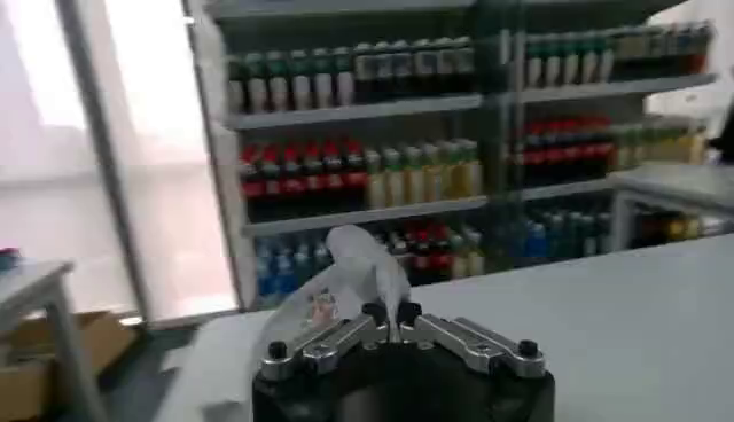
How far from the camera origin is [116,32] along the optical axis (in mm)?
1641

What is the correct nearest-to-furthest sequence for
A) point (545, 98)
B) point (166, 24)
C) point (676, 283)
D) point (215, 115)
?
point (676, 283)
point (215, 115)
point (545, 98)
point (166, 24)

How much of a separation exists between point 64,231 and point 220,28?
1.302 metres

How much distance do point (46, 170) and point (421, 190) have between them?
1.725m

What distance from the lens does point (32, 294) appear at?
2.539ft

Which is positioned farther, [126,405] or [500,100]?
[126,405]

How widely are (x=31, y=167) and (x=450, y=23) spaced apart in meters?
1.957

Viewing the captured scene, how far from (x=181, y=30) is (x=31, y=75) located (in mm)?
670

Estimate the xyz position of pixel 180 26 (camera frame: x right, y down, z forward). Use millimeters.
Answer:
(-837, -843, 1676)

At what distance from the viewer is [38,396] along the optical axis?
1415mm

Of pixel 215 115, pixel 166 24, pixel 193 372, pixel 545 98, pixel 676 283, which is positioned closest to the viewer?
pixel 193 372

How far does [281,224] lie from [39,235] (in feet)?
4.536

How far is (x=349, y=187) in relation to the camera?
52.48 inches

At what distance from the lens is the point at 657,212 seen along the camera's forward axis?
5.069 feet

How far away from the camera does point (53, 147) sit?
1718 mm

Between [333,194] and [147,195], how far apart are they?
1.053 metres

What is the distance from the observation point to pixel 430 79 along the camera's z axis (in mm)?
1329

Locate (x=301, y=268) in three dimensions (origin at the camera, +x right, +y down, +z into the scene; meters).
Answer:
(-0.238, 0.188, 1.345)

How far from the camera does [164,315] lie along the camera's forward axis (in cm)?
196.7

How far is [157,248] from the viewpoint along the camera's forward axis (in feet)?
6.149

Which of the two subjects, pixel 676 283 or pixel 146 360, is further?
pixel 146 360

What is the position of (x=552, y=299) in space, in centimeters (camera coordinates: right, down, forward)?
(25.5, 11.6, 52.1)
